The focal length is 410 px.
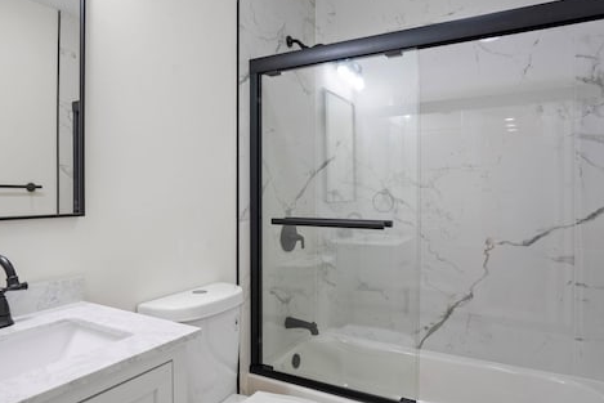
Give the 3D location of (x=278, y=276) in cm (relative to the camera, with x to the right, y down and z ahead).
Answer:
(-13, 39, 215)

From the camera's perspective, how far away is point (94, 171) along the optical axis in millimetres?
1321

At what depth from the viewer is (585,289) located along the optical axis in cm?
210

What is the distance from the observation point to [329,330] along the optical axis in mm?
2181

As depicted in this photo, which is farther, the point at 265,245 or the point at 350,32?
the point at 350,32

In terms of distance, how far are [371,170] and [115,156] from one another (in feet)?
3.84

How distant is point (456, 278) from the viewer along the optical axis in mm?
2349

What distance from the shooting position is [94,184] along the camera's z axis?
1322mm

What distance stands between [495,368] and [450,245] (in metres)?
0.66

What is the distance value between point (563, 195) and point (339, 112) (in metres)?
1.19

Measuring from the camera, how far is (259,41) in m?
2.19

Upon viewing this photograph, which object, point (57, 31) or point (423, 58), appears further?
point (423, 58)

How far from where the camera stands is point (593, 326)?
209 centimetres

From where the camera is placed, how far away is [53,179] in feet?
3.90

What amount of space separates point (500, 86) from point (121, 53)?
1884 millimetres

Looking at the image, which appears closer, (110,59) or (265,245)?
(110,59)

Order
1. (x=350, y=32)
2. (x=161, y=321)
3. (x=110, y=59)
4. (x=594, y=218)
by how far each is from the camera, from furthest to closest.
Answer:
1. (x=350, y=32)
2. (x=594, y=218)
3. (x=110, y=59)
4. (x=161, y=321)

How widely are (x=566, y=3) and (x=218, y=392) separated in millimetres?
1904

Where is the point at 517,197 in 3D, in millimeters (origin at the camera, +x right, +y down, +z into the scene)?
(1123, -22, 2228)

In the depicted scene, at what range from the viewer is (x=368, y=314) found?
6.87 feet

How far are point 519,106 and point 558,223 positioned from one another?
2.06 feet

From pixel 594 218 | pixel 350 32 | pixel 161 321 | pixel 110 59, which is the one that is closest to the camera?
pixel 161 321

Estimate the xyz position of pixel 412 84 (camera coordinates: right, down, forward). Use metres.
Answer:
(0.49, -0.52, 1.85)
